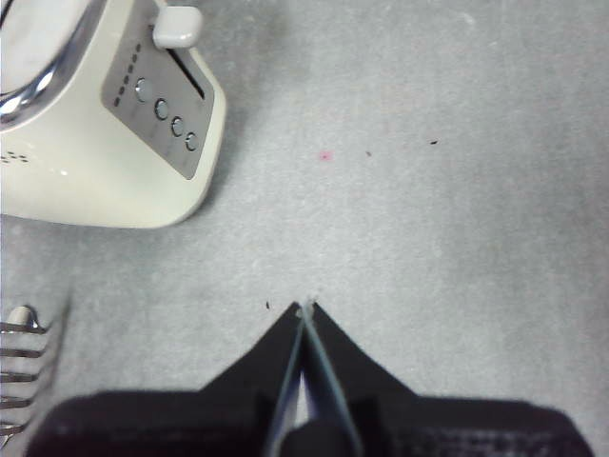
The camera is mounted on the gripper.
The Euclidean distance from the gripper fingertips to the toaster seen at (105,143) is 7 in.
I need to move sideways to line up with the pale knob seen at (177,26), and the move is 3 in left.
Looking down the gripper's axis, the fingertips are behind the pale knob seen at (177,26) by 7 in.
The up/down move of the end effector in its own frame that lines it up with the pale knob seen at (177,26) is 4 in up.
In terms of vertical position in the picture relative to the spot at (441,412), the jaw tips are further up.
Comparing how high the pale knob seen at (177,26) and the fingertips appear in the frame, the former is higher.
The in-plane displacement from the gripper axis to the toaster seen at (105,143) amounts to 5 in left and 1 in up.
